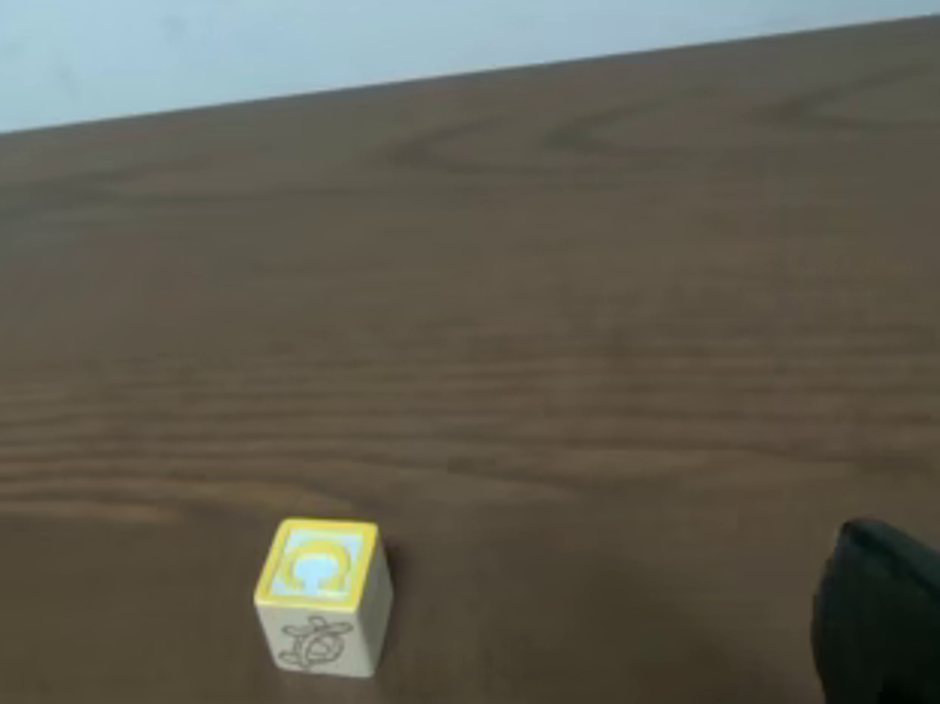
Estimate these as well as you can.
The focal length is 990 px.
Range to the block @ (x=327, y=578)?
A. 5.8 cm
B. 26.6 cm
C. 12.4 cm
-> B
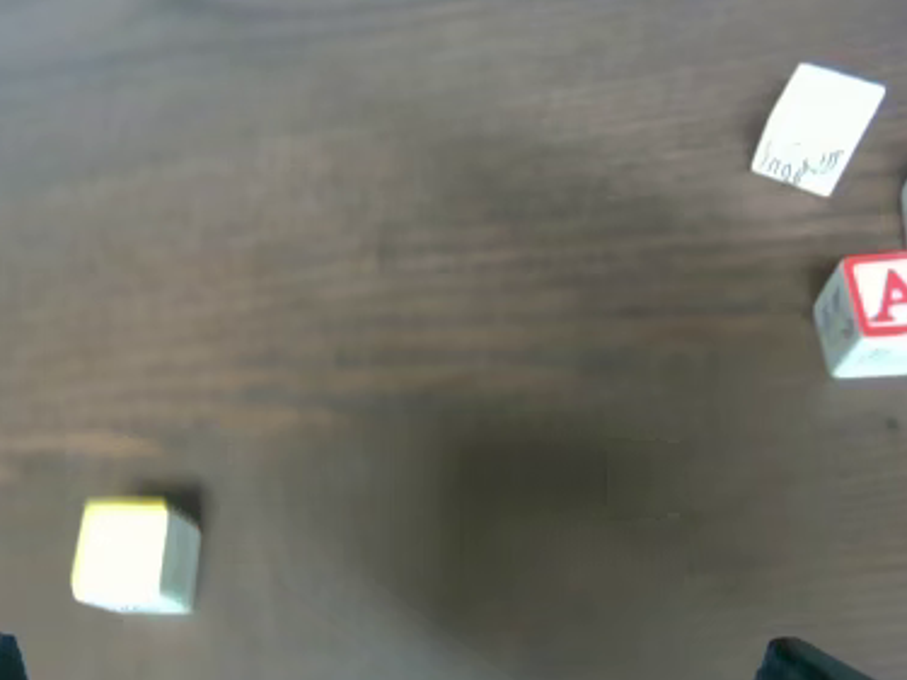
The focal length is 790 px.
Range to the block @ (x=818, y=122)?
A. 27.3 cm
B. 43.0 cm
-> A
